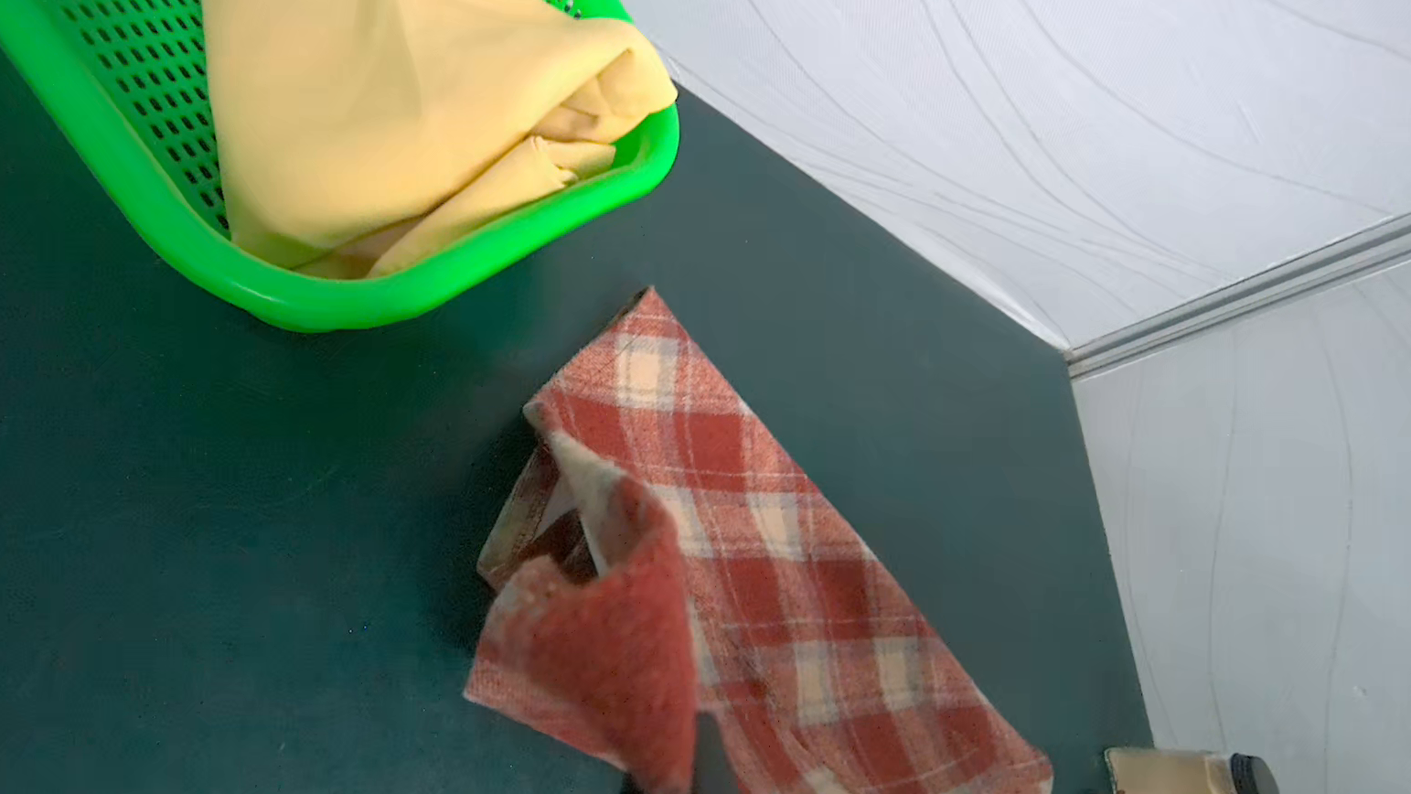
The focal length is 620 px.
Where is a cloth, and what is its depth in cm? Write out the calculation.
Location: (414, 100)
Edges: (209, 85), (648, 45)
Apparent span = sqrt((648 - 209)^2 + (85 - 45)^2) = 441 px
Physical span ≈ 20.1 cm
Distance from the camera = focal length * physical span / apparent span = 620 * 20.1 / 441 = 28.3 cm
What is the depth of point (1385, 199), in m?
0.569
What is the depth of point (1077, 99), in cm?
51.1
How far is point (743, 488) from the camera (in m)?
0.387
